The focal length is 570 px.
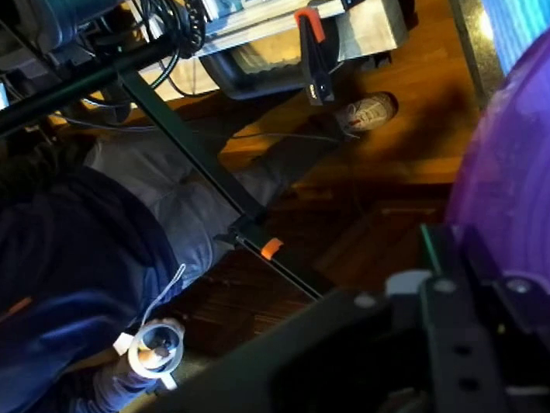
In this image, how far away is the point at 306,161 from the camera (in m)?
1.704

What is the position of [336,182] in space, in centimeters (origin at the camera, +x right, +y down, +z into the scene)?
(22.3, -8.5, 203.9)

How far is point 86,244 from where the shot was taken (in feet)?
4.113

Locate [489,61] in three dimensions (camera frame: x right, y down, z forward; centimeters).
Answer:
(18.0, -12.2, 46.2)

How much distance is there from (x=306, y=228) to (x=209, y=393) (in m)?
1.765

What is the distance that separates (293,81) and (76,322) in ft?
2.542

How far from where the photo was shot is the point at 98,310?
1255 mm

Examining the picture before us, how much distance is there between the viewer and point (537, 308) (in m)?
0.115

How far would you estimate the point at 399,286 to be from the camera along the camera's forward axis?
0.137 meters

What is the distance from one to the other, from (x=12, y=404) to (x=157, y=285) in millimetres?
361

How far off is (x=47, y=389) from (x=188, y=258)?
403 mm

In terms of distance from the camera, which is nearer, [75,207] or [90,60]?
[90,60]

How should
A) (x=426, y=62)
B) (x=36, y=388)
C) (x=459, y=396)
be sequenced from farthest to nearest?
1. (x=426, y=62)
2. (x=36, y=388)
3. (x=459, y=396)

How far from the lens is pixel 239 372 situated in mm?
101

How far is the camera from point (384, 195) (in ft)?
5.991

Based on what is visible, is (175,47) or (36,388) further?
(36,388)

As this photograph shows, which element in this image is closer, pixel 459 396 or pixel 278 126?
pixel 459 396

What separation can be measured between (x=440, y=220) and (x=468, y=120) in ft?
0.979

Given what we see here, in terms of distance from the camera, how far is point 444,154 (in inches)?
65.85

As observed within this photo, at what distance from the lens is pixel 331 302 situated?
0.122 metres

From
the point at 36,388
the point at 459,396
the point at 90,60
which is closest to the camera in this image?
the point at 459,396

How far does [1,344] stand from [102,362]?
9.99 inches

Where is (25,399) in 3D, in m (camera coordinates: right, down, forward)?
(-0.492, 0.386, 1.204)
